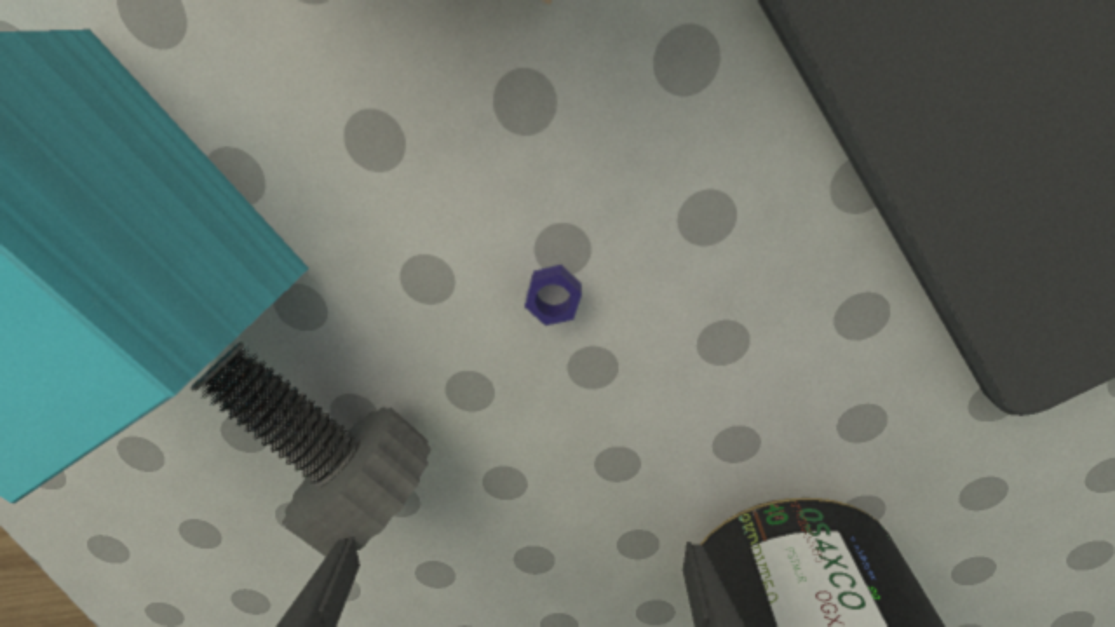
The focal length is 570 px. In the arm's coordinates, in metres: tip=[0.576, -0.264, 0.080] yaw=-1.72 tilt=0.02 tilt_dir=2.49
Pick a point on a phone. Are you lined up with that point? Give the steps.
Phone: at (983, 169)
Spot straight below the gripper: (531, 446)
Error right in the image ≈ 0.100 m
Error up in the image ≈ 0.085 m
Image right, in the arm's axes = (cos(yaw), sin(yaw)) = (cos(-1.72), sin(-1.72)) = (-0.149, -0.989)
Image up, in the arm's axes = (-sin(yaw), cos(yaw)) = (0.989, -0.149)
Move = error right × image right + error up × image up = 0.100 × (-0.149, -0.989) + 0.085 × (0.989, -0.149) = (0.069, -0.112) m
Goal = tip + move = (0.576, -0.264) + (0.069, -0.112) = (0.645, -0.376) m
Length of the move = √(0.069² + (-0.112)²) = 0.132 m
Lined up (within 0.02 m)? 0.132 ≥ 0.02, so no
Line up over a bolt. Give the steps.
Bolt: at (323, 451)
Spot straight below the gripper: (531, 446)
Error right in the image ≈ -0.050 m
Error up in the image ≈ 0.017 m
Image right, in the arm's axes = (cos(yaw), sin(yaw)) = (cos(-1.72), sin(-1.72)) = (-0.149, -0.989)
Image up, in the arm's axes = (-sin(yaw), cos(yaw)) = (0.989, -0.149)
Move = error right × image right + error up × image up = -0.050 × (-0.149, -0.989) + 0.017 × (0.989, -0.149) = (0.024, 0.047) m
Goal = tip + move = (0.576, -0.264) + (0.024, 0.047) = (0.600, -0.217) m
Length of the move = √(0.024² + 0.047²) = 0.053 m
Lined up to begin with (within 0.02 m)? 0.053 ≥ 0.02, so no
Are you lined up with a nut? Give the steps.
Nut: at (553, 310)
Spot straight below the gripper: (531, 446)
Error right in the image ≈ 0.007 m
Error up in the image ≈ 0.048 m
Image right, in the arm's axes = (cos(yaw), sin(yaw)) = (cos(-1.72), sin(-1.72)) = (-0.149, -0.989)
Image up, in the arm's axes = (-sin(yaw), cos(yaw)) = (0.989, -0.149)
Move = error right × image right + error up × image up = 0.007 × (-0.149, -0.989) + 0.048 × (0.989, -0.149) = (0.046, -0.014) m
Goal = tip + move = (0.576, -0.264) + (0.046, -0.014) = (0.622, -0.278) m
Length of the move = √(0.046² + (-0.014)²) = 0.048 m
Lined up (within 0.02 m)? 0.048 ≥ 0.02, so no
